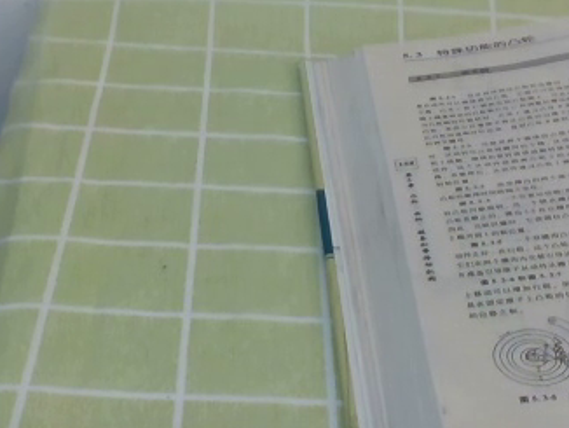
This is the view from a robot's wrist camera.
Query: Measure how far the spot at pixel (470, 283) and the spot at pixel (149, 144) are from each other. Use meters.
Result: My estimate is 0.169 m.
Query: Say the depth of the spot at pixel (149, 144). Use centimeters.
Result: I'd estimate 47.5 cm.
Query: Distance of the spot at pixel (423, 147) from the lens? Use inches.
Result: It's roughly 18.0 in from the lens.
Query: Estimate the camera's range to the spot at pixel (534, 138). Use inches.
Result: 17.6 in from the camera.
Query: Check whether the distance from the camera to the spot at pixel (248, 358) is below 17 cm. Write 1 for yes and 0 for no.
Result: 0
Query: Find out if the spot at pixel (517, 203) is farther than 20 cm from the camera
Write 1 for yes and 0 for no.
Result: 1
